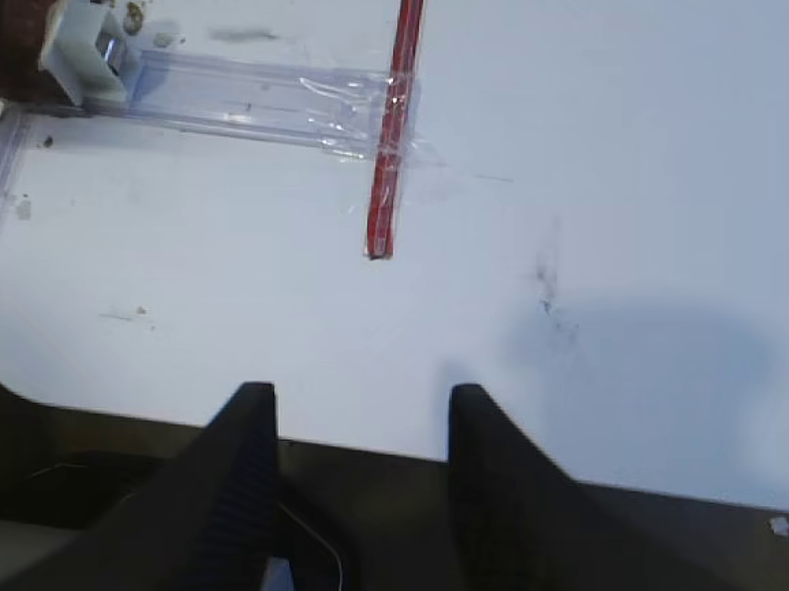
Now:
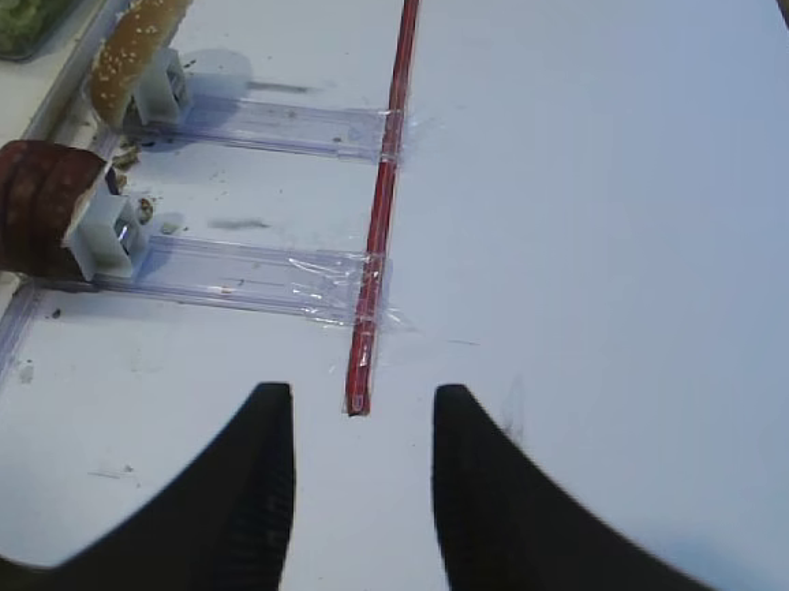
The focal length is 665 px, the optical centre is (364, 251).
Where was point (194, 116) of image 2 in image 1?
out of view
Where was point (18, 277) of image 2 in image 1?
[0, 101]
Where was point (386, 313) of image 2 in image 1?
[413, 144]
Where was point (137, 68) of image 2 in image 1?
out of view
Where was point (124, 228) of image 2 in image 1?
[110, 43]
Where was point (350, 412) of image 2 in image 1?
[371, 256]
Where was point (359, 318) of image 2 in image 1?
[382, 151]
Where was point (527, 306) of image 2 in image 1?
[573, 136]
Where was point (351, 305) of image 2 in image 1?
[373, 135]
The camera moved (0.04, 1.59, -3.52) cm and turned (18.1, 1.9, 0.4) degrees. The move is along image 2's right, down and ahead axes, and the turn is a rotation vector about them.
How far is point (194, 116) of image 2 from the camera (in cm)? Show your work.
Same point in image 1: out of view, so can't triangulate
Depth ≈ 40.4 cm
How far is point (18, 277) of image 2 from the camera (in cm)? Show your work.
Same point in image 1: (0, 101)
Lens distortion: small
Corrected for the turn = (0, 101) rotated by (-18.1, -1.9, -0.4) degrees = (-22, 316)
Disparity in x = -22 − 18 = -40 px
Pixels from centre = -22 − 364 = -386 px
Depth = (focal length × move right − pixels from centre × move ahead) ÷ disparity = (665 × 0.04 − (-386) × (-3.52)) ÷ (-40) = (26.6 − 1358.72) ÷ (-40) = -1332.12 ÷ (-40) = 33.3 cm
